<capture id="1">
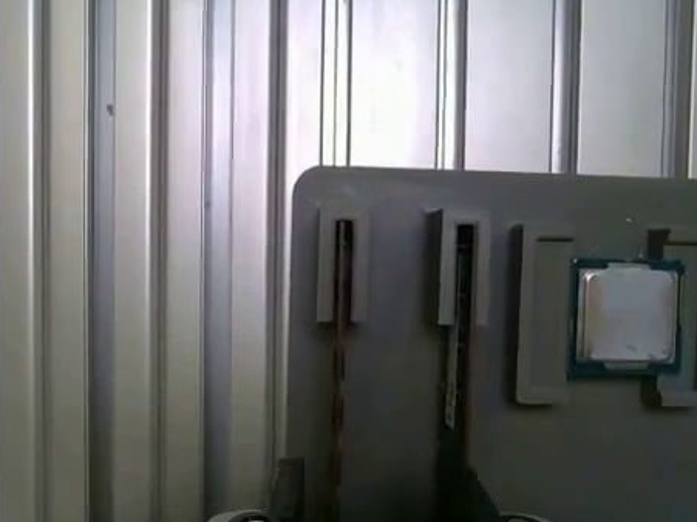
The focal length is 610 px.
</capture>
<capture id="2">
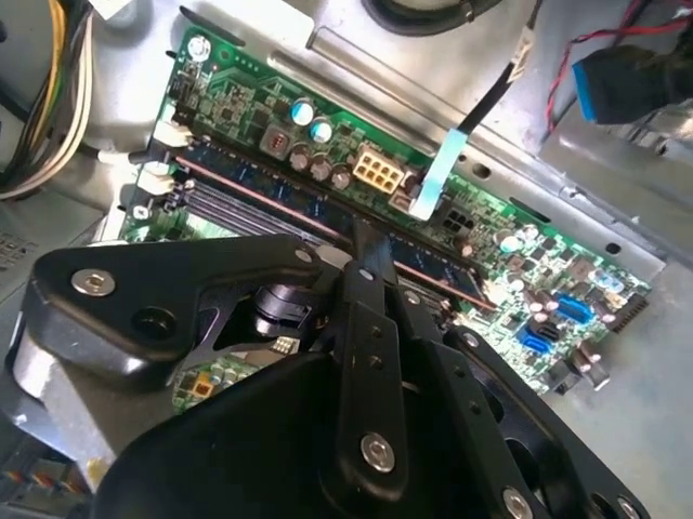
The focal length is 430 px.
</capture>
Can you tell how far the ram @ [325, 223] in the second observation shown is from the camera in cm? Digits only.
16.1
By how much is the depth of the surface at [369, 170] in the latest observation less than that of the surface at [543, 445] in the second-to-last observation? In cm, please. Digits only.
2.9
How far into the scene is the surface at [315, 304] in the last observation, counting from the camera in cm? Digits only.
11.2
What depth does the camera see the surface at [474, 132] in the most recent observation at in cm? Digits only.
18.8
